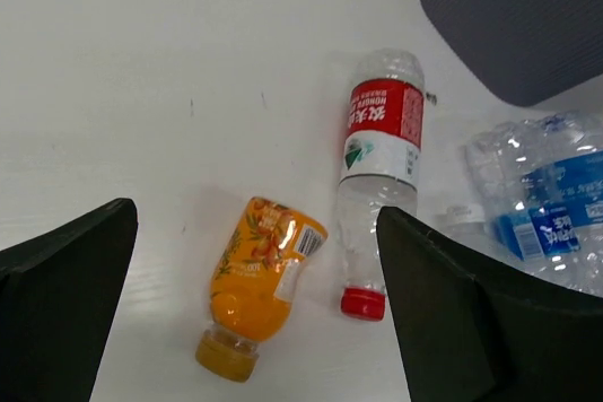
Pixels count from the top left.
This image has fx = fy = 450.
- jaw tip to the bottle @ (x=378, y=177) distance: 20 centimeters
